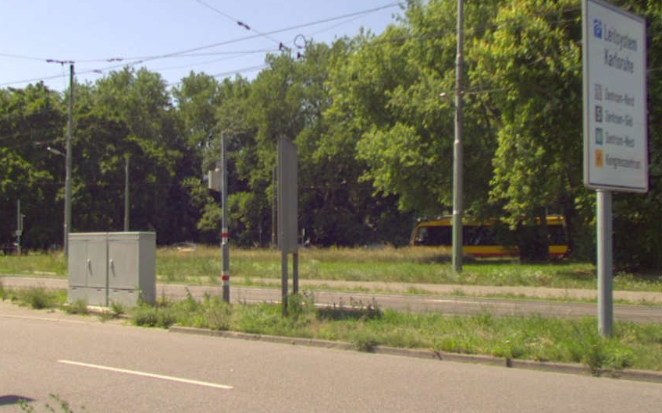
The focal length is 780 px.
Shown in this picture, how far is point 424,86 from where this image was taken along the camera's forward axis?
129ft

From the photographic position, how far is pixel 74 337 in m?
12.7

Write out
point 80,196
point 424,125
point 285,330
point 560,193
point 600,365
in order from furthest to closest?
1. point 80,196
2. point 424,125
3. point 560,193
4. point 285,330
5. point 600,365

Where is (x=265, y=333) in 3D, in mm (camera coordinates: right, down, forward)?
(-1067, 2000, 12485)

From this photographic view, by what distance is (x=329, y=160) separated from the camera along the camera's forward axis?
257 ft

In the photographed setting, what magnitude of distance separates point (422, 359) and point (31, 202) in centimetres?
6306

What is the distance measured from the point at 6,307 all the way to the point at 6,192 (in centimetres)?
5267

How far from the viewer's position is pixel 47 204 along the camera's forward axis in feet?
224

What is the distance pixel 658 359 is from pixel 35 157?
66641mm

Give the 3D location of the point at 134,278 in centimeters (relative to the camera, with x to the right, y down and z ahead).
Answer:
(-421, 151, 1625)

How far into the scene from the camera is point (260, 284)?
82.3ft

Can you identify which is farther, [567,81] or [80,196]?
[80,196]

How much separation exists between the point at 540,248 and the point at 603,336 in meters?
33.9

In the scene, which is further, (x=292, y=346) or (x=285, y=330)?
(x=285, y=330)

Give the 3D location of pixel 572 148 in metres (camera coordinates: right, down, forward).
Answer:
(7.72, -1.83, 26.76)

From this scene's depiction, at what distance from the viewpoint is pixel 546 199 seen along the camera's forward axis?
28.6m

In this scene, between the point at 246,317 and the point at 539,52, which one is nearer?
the point at 246,317

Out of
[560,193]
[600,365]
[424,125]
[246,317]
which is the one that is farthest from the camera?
[424,125]

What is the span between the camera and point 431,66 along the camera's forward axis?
142 feet

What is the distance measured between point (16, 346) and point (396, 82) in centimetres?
3291

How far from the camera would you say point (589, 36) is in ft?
33.9

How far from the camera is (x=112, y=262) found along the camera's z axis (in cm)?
1664

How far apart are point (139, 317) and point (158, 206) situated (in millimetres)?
65019
